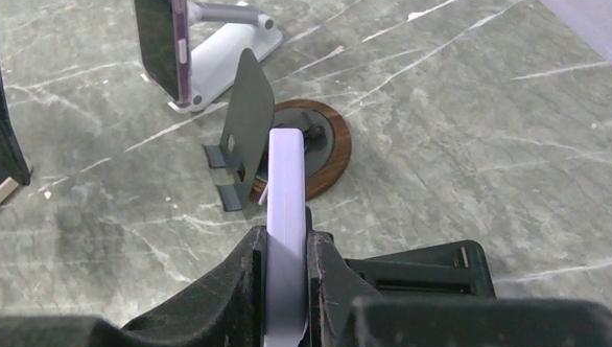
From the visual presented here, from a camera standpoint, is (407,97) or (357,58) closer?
(407,97)

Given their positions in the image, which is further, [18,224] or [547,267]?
[18,224]

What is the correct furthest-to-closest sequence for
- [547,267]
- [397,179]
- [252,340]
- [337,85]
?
[337,85]
[397,179]
[547,267]
[252,340]

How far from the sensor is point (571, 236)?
27.0 centimetres

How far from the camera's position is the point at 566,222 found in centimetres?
27.5

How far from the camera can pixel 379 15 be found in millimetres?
410

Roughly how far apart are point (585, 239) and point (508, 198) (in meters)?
0.05

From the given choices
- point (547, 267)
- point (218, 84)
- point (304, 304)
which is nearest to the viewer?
point (304, 304)

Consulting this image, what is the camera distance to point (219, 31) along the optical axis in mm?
440

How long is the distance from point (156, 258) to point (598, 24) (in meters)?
0.37

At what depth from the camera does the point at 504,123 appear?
32.2 centimetres

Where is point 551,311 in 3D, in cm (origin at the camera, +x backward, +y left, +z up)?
(-3.4, -1.9, -1.1)

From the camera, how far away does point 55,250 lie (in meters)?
0.36

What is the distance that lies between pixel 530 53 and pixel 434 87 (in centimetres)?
7.6

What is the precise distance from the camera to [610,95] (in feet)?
1.02

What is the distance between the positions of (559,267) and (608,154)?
0.09m

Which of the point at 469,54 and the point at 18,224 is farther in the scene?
the point at 18,224

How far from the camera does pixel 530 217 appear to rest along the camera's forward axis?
28.3cm

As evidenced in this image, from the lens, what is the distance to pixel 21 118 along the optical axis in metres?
0.46

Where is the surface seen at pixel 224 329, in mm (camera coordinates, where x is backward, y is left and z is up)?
(-70, 13, -24)

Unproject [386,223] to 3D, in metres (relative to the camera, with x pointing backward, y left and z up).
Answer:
(-0.305, -0.055, -0.033)

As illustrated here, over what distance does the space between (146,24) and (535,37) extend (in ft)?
1.01

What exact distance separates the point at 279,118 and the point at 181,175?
9.3 centimetres
